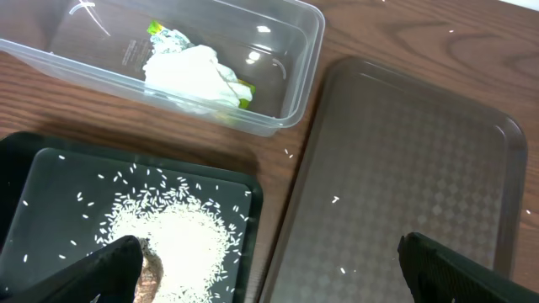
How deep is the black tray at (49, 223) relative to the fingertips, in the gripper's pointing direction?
160 millimeters
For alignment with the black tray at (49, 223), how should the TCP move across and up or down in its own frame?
243 millimeters left / 129 millimeters down
